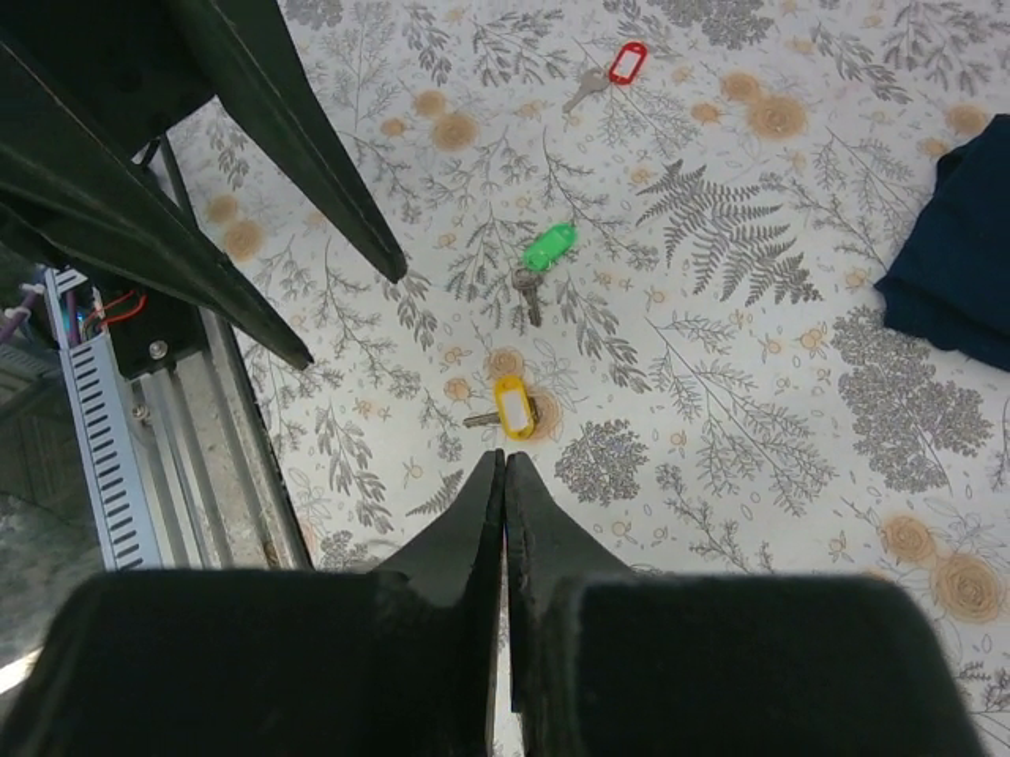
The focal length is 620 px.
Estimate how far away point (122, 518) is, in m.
0.447
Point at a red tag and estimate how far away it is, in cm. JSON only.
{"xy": [633, 54], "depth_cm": 52.9}
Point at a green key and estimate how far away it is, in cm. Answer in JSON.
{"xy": [559, 237], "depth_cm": 47.6}
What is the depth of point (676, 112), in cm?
50.6
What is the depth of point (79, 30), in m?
0.136
